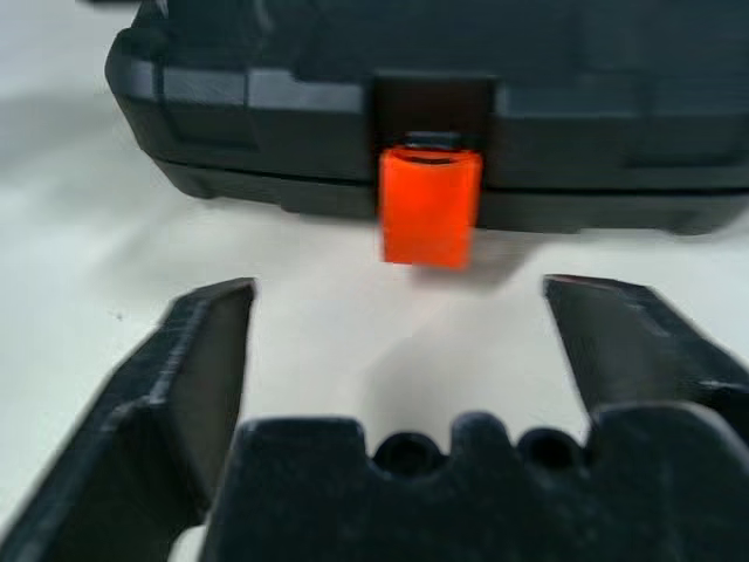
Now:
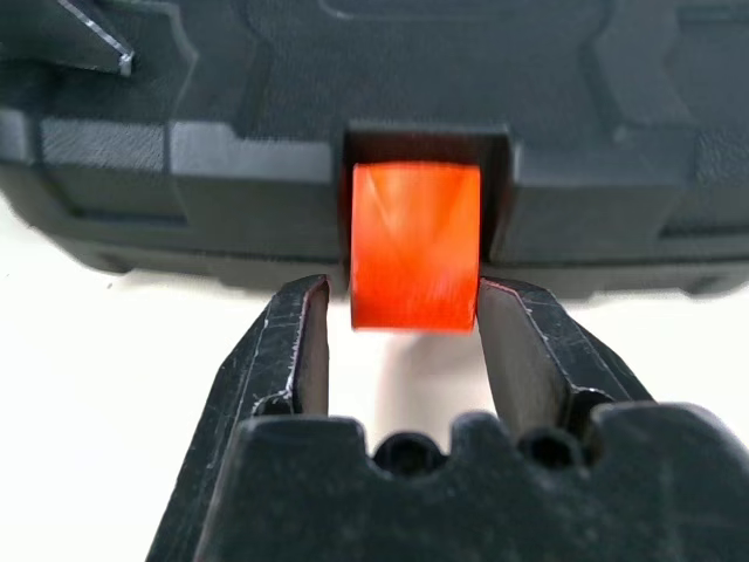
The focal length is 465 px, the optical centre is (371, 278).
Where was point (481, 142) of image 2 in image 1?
[475, 85]
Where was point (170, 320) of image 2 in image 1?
[241, 232]
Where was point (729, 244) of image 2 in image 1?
[688, 177]
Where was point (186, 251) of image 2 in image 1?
[256, 173]
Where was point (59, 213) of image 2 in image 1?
[169, 141]
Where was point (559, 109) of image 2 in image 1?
[541, 61]
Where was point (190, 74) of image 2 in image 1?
[266, 38]
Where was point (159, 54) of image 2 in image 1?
[245, 24]
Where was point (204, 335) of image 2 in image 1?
[266, 243]
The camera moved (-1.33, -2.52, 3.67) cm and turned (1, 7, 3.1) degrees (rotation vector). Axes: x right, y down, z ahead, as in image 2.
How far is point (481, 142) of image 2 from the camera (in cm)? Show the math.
Same point in image 1: (475, 85)
Lens distortion: small
With the camera's turn undone = (475, 85) rotated by (-1, -7, -3.1) degrees = (406, 94)
Shift in x = 406 - 481 = -75 px
Pixels from centre = 406 - 371 = 35 px
Depth = (focal length * move right - pixels from centre * move ahead) / shift = (465 * (-1.33) - 35 * 3.67) / (-75) = (-618.45 - 128.45) / (-75) = -746.9 / (-75) = 10.0 cm
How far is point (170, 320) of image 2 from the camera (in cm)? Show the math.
Same point in image 1: (241, 232)
Lens distortion: small
With the camera's turn undone = (241, 232) rotated by (-1, -7, -3.1) degrees = (175, 247)
Shift in y = 247 - 320 = -73 px
Pixels from centre = 247 - 278 = -31 px
Depth = (focal length * move down - pixels from centre * move ahead) / shift = (465 * (-2.52) - (-31) * 3.67) / (-73) = (-1171.8 - (-113.77)) / (-73) = -1058.03 / (-73) = 14.5 cm
